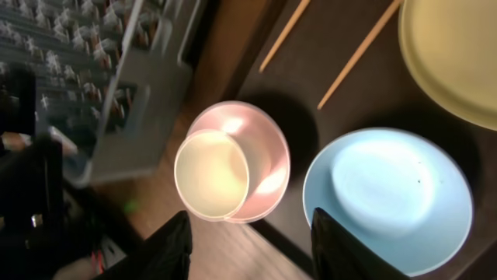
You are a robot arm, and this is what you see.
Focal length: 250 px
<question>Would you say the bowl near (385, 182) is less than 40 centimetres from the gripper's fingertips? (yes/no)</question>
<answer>Yes.</answer>
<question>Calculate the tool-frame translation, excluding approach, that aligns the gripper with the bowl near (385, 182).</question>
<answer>13.0 centimetres to the right; 6.4 centimetres down.</answer>
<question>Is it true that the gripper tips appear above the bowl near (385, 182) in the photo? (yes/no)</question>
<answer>No.</answer>
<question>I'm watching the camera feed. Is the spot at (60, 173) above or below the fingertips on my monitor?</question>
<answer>Above.</answer>
